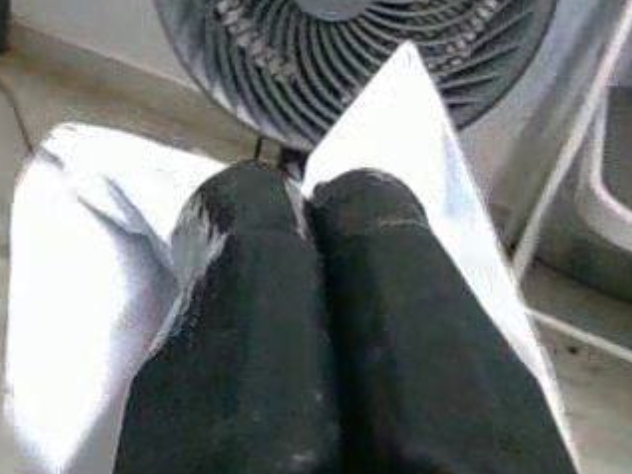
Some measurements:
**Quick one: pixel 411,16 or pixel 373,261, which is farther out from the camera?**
Pixel 411,16.

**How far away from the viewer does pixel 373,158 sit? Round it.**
Roughly 0.12m.

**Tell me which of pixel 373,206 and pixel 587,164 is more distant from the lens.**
Pixel 587,164.

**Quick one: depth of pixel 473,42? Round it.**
Roughly 0.50m.

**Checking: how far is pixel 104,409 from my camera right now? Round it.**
Roughly 0.10m.

